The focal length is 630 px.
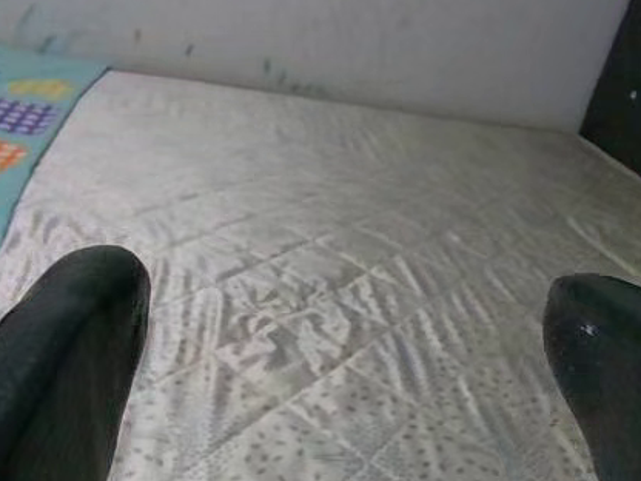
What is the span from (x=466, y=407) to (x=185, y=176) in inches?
21.98

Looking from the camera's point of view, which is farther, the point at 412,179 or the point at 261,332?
the point at 412,179

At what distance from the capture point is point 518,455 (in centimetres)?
56.9

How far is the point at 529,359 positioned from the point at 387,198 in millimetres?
404

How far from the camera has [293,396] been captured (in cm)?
58.1

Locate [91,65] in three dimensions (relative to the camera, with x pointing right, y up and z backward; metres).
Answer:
(-0.489, 0.373, -1.337)

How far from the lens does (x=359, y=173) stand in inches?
43.71

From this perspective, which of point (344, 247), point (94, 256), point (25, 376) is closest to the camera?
point (25, 376)

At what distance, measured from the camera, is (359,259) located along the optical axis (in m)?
0.836

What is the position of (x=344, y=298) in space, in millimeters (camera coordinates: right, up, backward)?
(28, -69, -744)

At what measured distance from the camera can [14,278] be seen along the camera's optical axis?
0.665 metres

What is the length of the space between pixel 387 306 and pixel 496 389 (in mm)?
162

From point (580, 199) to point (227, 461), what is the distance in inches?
37.37

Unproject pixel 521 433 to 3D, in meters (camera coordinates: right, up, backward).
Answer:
(0.191, -0.184, -0.595)

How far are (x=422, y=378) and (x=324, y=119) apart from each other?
81.4 centimetres

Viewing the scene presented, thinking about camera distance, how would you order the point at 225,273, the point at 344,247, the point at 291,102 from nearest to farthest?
the point at 225,273
the point at 344,247
the point at 291,102

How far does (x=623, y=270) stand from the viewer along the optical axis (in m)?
0.980

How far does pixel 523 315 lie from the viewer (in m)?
0.792

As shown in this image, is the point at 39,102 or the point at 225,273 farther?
the point at 39,102

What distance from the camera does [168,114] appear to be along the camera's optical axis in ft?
3.900

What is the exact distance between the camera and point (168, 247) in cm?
77.1

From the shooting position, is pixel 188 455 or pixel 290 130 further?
pixel 290 130
